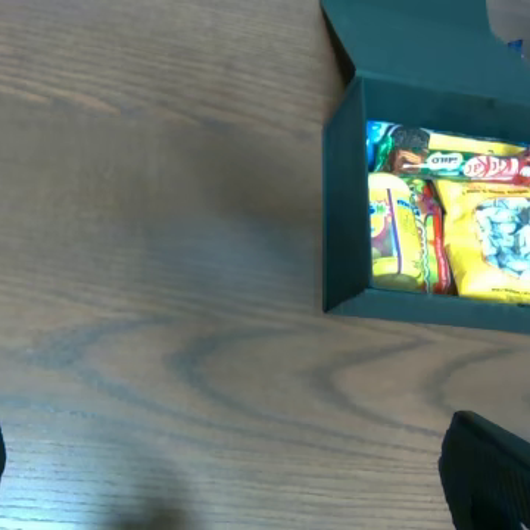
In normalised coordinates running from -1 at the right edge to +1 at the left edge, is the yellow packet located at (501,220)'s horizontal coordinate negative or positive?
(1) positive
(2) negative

(2) negative

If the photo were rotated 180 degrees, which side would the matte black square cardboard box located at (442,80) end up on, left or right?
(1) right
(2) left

(2) left

